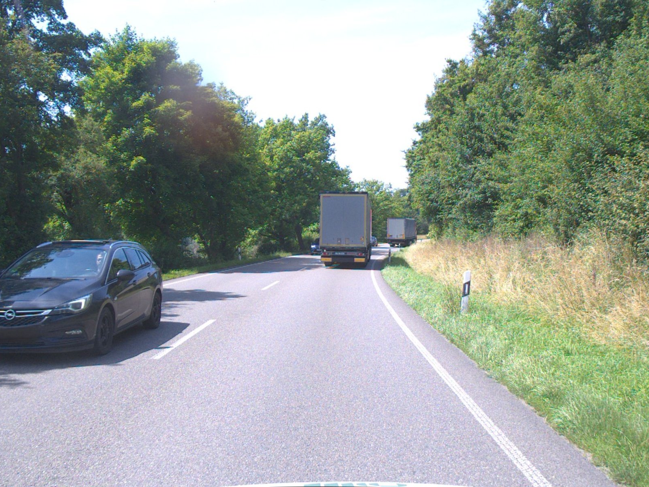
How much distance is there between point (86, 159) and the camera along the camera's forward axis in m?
25.9

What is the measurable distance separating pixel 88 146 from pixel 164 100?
6.01 metres

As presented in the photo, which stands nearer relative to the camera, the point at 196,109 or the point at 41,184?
the point at 41,184

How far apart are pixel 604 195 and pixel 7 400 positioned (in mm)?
12803

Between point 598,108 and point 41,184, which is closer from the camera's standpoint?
point 598,108

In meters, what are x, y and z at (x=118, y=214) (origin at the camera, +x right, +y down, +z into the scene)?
(-10.34, -1.39, 32.84)

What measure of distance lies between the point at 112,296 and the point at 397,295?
36.2 ft

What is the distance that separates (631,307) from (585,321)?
3.65ft

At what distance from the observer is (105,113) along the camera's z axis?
109ft

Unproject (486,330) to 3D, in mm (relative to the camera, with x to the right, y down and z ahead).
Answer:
(2547, 1291, 10283)

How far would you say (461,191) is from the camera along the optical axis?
33.5 meters

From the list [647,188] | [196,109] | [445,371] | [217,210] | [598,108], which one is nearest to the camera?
[445,371]

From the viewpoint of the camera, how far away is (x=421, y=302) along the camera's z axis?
15514mm

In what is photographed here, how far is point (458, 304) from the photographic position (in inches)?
494

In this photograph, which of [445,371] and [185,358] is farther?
[185,358]

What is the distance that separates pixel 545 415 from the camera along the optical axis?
5885 millimetres

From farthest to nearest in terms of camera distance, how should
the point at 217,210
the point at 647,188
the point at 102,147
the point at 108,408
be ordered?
the point at 217,210, the point at 102,147, the point at 647,188, the point at 108,408

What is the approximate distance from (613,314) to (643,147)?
6.99m

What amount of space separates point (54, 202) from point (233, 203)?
19.2 m

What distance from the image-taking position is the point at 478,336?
9.59m

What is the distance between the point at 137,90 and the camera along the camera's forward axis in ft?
109

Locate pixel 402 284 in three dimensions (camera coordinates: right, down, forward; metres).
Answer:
(2.58, 1.28, 21.65)

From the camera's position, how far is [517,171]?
2322cm
